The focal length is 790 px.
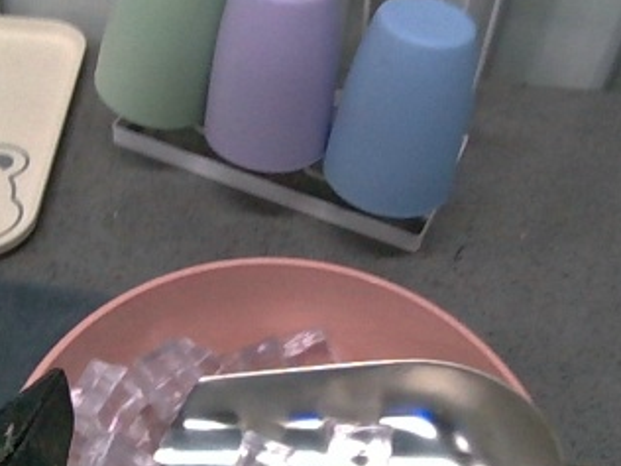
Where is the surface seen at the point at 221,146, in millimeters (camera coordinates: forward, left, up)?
(467, 53, 52)

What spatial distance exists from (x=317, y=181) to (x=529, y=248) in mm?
152

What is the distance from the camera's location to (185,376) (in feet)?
1.040

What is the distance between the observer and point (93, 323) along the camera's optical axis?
1.006ft

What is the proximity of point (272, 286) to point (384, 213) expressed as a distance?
123 mm

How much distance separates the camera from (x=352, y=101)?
425mm

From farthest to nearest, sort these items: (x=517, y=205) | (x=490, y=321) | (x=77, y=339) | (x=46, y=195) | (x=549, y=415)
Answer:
(x=517, y=205), (x=46, y=195), (x=490, y=321), (x=549, y=415), (x=77, y=339)

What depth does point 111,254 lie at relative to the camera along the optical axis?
1.557 feet

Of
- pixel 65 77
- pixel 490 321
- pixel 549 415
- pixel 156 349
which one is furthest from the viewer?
pixel 65 77

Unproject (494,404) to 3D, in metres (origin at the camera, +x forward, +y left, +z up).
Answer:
(0.290, -0.068, -0.063)

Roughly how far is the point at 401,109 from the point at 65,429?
0.329 m

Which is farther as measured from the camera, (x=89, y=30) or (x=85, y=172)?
(x=89, y=30)

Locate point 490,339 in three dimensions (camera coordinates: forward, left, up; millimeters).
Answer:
(462, -106, -62)

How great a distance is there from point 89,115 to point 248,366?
313mm

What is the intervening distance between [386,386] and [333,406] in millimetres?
22

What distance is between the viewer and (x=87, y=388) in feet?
1.005

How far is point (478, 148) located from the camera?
608 millimetres

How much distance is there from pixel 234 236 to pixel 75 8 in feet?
0.890

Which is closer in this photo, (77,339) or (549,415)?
(77,339)

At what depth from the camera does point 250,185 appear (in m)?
0.525

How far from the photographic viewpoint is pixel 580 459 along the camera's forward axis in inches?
16.15

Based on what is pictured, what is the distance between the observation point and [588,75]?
27.85 inches

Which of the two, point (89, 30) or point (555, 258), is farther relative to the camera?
point (89, 30)
